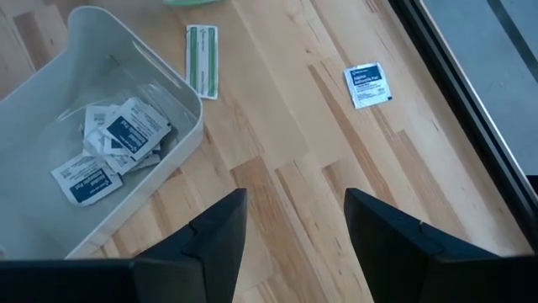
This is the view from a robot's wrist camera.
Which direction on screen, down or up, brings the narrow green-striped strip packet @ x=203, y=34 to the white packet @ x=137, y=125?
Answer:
down
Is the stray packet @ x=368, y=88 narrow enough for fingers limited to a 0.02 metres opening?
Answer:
no
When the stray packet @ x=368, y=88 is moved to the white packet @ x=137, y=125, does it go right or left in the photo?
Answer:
left
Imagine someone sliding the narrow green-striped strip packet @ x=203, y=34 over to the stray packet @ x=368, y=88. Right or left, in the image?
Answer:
right
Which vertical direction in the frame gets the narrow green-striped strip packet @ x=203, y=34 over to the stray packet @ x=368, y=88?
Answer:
down
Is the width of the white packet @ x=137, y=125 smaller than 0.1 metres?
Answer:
yes
